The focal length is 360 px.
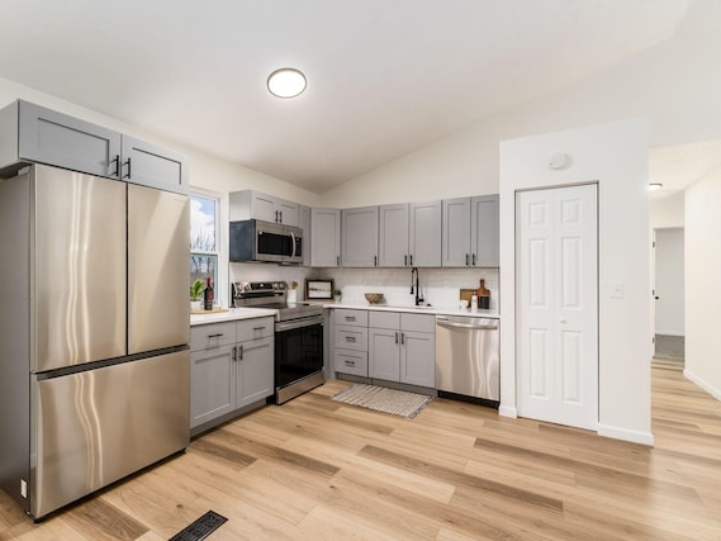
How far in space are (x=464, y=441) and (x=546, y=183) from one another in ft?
7.51

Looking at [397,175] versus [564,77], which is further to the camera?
[397,175]

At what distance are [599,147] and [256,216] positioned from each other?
3286mm

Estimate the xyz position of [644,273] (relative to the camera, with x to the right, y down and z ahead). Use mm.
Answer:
(2229, 19, 2881)

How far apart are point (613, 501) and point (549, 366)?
123 centimetres

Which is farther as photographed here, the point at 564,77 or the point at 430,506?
the point at 564,77

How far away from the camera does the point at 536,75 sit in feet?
11.8

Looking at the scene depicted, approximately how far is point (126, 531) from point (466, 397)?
9.76 ft

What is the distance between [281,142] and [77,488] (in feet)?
10.7

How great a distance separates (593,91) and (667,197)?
324cm

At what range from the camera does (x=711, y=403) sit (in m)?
3.74

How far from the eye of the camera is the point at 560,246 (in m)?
3.20

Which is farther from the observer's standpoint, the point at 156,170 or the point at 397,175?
the point at 397,175

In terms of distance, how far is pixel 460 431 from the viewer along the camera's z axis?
3092 millimetres

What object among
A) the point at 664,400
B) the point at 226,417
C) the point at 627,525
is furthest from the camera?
the point at 664,400

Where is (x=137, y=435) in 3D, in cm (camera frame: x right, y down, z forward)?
(-144, 106, 234)

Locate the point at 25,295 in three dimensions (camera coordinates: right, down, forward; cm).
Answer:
(-181, 14, 196)

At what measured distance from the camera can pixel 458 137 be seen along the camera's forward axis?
178 inches

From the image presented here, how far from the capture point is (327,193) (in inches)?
217

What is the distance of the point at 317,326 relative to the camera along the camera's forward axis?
4.32 meters

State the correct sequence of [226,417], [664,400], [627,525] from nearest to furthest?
[627,525], [226,417], [664,400]

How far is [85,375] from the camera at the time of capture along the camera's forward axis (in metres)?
2.09

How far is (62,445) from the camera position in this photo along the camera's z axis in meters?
1.99
